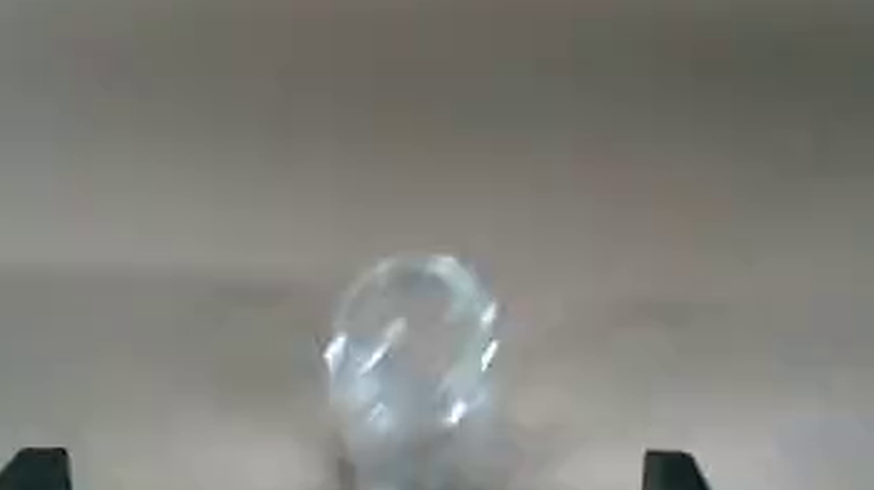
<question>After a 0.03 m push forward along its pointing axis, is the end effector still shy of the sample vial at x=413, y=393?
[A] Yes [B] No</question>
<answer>[A]</answer>
